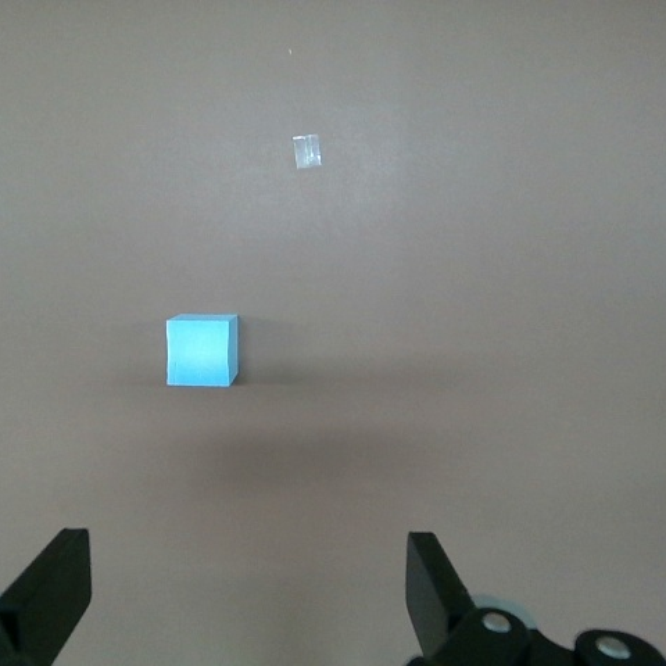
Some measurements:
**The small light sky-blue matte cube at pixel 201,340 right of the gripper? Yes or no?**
no

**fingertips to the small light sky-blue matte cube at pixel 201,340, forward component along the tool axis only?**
around 33.4 centimeters

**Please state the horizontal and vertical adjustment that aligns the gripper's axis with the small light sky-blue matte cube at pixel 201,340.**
6.6 centimeters to the left, 3.2 centimeters up

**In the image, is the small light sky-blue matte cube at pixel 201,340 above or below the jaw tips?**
above

